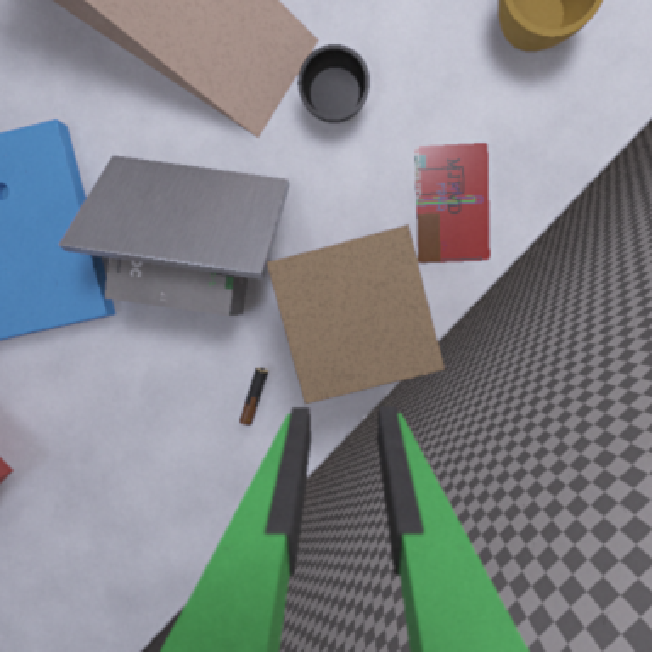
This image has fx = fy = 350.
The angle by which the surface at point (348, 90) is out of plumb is 89 deg.
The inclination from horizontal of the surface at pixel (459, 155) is 0 deg.
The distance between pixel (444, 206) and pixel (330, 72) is 5.0 in.
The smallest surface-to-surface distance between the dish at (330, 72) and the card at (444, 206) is 1.9 in.
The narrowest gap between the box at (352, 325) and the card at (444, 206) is 0.5 in.
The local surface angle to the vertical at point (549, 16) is 90 deg.
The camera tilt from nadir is 6 deg.
